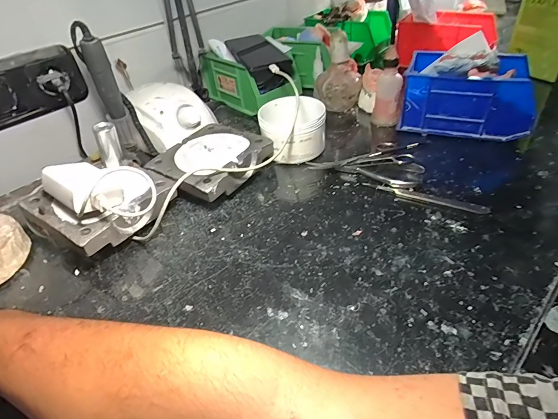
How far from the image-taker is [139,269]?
1.206 feet

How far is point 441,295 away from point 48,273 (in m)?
0.39

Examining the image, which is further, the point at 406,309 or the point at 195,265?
the point at 195,265

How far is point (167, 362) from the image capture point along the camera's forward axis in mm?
197

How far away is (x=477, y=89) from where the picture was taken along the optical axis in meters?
0.43

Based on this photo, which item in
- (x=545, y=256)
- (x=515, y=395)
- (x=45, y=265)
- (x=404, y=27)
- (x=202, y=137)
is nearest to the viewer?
(x=515, y=395)

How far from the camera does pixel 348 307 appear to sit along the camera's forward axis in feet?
1.01

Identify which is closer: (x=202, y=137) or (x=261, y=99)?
(x=202, y=137)

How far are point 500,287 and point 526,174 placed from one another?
0.18 metres

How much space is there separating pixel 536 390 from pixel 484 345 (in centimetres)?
9.1

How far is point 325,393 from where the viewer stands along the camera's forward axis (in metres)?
0.19

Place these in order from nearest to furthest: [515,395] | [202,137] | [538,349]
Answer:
[515,395] < [538,349] < [202,137]

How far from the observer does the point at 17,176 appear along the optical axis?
0.52 meters

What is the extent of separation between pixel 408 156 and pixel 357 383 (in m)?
0.33

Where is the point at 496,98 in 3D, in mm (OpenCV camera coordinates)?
(271, -138, 439)

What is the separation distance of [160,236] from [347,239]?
0.693ft

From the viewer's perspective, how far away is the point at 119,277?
1.190ft

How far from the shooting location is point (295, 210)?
41.6 cm

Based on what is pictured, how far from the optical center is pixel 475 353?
0.27 metres

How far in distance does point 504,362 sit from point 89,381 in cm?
28.3

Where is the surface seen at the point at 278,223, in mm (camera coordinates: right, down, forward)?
(-1, 16, 399)

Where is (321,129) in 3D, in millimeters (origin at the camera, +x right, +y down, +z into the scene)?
(58, -108, 475)

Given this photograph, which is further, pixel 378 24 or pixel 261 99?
pixel 378 24
